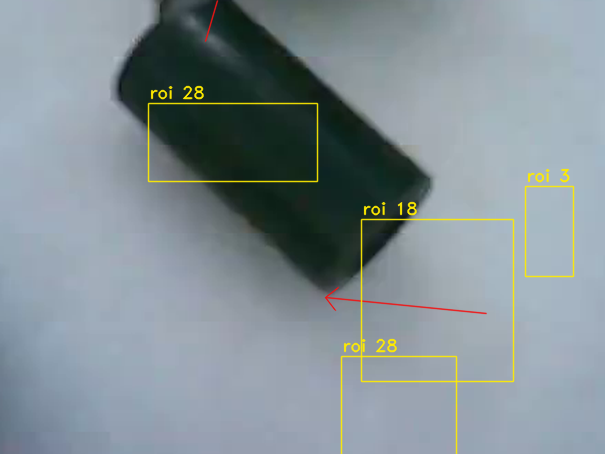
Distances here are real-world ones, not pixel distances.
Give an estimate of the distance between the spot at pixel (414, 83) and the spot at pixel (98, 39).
About 0.093m apart.
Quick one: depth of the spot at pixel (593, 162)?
Approximately 0.188m.
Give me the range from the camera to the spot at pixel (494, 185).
0.194m.
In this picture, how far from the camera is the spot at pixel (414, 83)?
That's 0.180m.
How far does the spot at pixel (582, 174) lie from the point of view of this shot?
Approximately 0.190m.
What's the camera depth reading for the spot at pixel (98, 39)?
Its depth is about 0.178m.
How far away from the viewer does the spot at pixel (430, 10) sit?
Roughly 0.170m.
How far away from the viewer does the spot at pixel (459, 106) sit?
Estimated at 0.182m.
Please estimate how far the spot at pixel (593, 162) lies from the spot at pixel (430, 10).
Around 0.068m, point to point.
